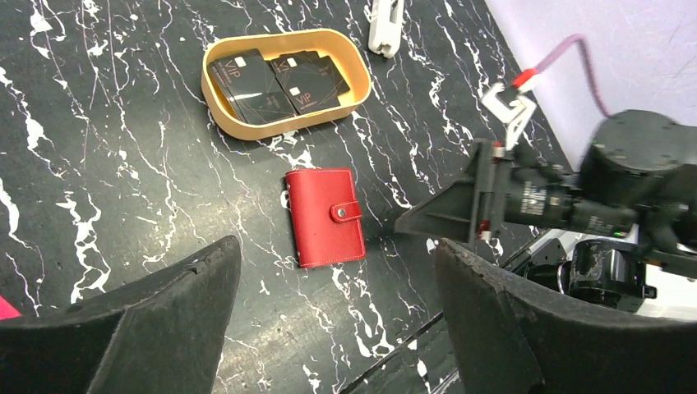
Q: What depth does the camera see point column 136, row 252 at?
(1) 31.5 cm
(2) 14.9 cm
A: (1) 31.5 cm
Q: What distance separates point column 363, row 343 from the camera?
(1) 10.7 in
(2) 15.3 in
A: (2) 15.3 in
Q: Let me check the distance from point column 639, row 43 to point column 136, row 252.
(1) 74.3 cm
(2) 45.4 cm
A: (1) 74.3 cm
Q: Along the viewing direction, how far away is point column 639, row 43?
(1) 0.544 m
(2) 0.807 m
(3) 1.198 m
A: (1) 0.544 m
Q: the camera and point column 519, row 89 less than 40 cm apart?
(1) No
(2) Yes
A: (2) Yes
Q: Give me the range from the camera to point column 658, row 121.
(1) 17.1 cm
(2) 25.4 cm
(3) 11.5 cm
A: (2) 25.4 cm
